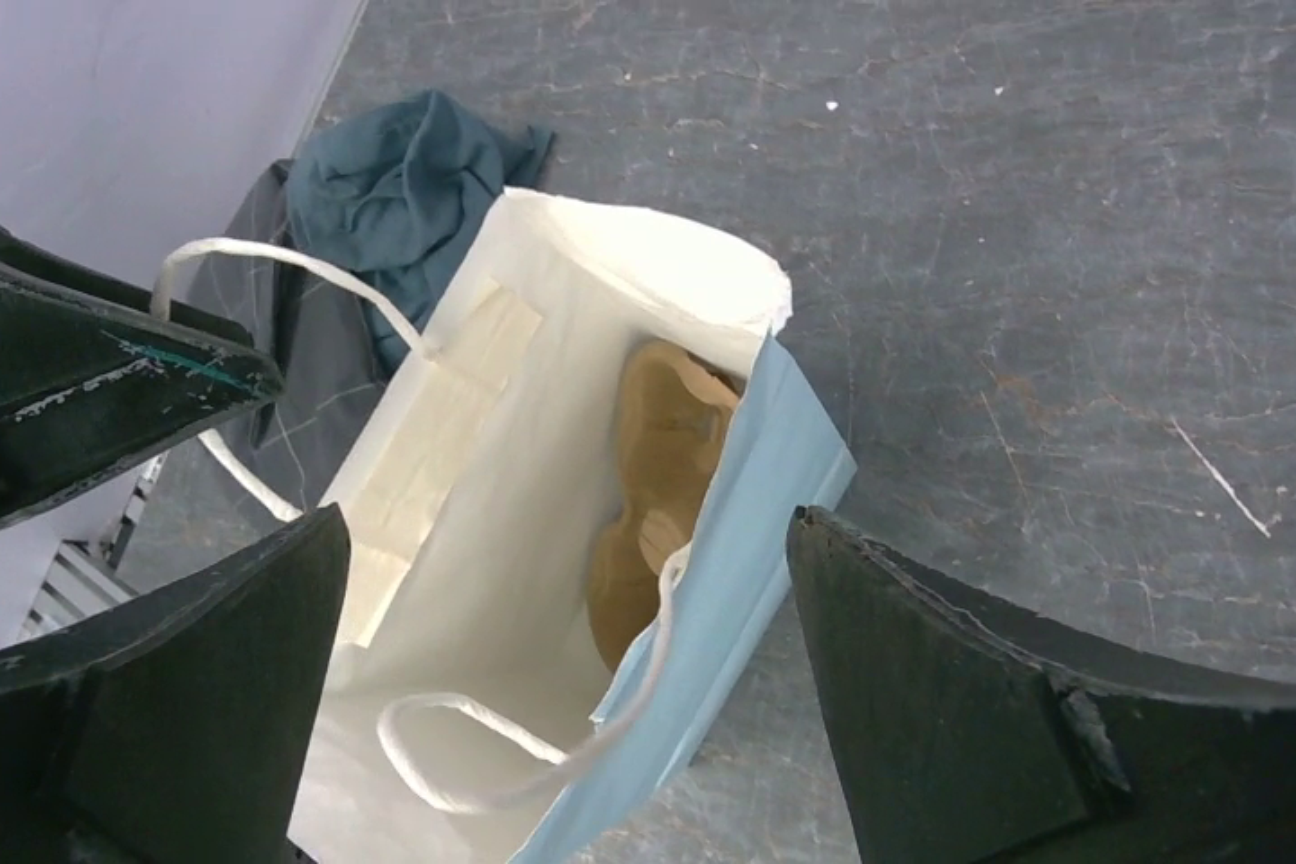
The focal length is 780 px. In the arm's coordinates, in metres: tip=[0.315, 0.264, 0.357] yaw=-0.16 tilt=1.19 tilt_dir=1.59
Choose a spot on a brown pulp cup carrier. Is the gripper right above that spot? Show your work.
Brown pulp cup carrier: pixel (663, 461)
Where the gripper would land: (818, 602)
Error right in the picture ≈ -0.062 m
Error up in the picture ≈ 0.071 m
Picture right, in the arm's axes = (cos(yaw), sin(yaw)) = (cos(-0.16), sin(-0.16)) = (0.987, -0.159)
Picture up, in the arm's axes = (-sin(yaw), cos(yaw)) = (0.159, 0.987)
Move = error right × picture right + error up × picture up = -0.062 × (0.987, -0.159) + 0.071 × (0.159, 0.987) = (-0.050, 0.080) m
Target = tip + move = (0.315, 0.264) + (-0.050, 0.080) = (0.265, 0.344) m
Length of the move = √((-0.050)² + 0.080²) = 0.094 m
Lined up (within 0.02 m)? 0.094 ≥ 0.02, so no
